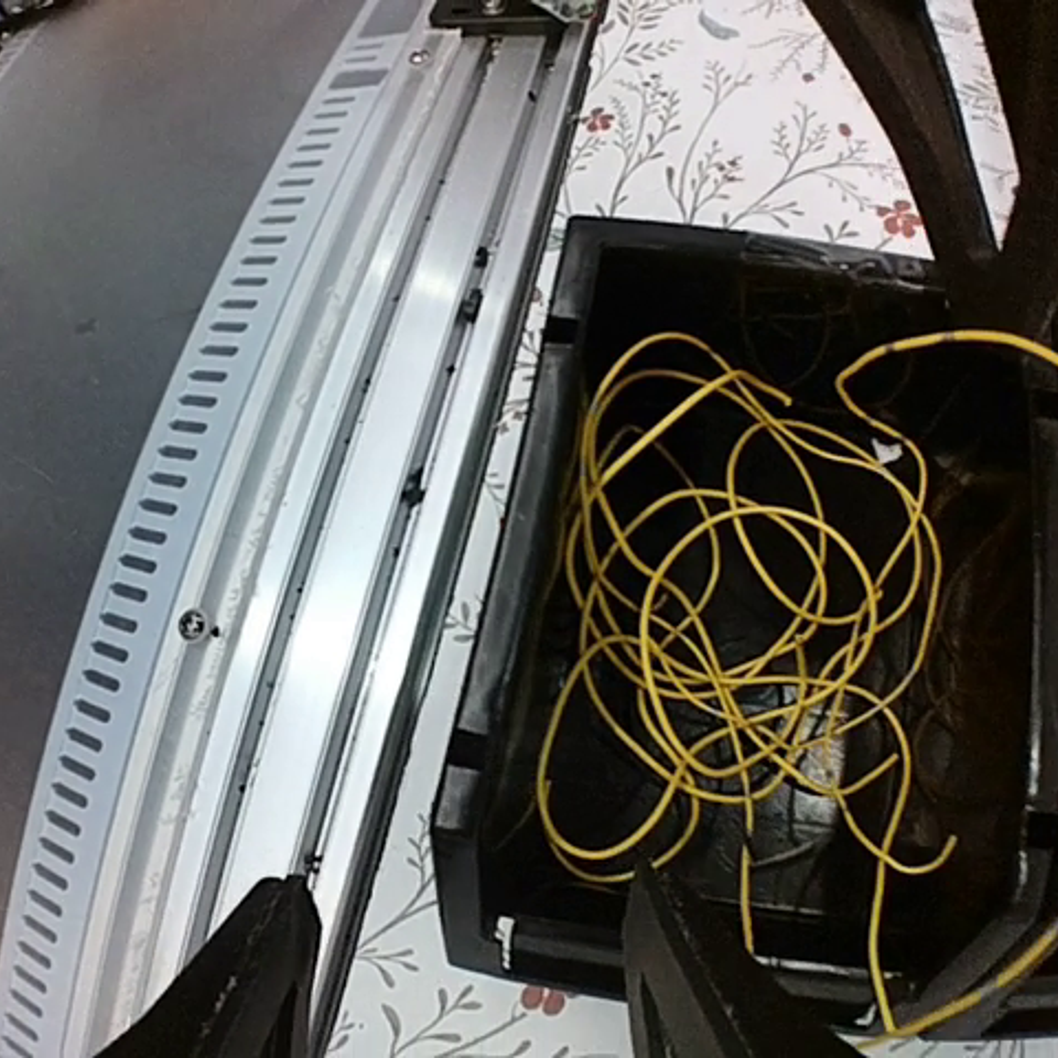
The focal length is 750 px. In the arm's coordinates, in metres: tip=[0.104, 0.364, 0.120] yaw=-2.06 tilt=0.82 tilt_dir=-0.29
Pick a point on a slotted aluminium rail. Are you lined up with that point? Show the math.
Slotted aluminium rail: at (298, 510)
Going straight down, the gripper lands at: (531, 862)
Error right in the picture: about -0.078 m
Error up in the picture: about 0.109 m
Picture right, in the arm's axes = (cos(yaw), sin(yaw)) = (cos(-2.06), sin(-2.06)) = (-0.470, -0.883)
Picture up, in the arm's axes = (-sin(yaw), cos(yaw)) = (0.883, -0.470)
Move = error right * picture right + error up * picture up = -0.078 * (-0.470, -0.883) + 0.109 * (0.883, -0.470) = (0.133, 0.018) m
New position = tip + move = (0.104, 0.364) + (0.133, 0.018) = (0.237, 0.382) m
Distance to move = sqrt(0.133^2 + 0.018^2) = 0.134 m
Lined up (within 0.02 m)? 0.134 >= 0.02, so no
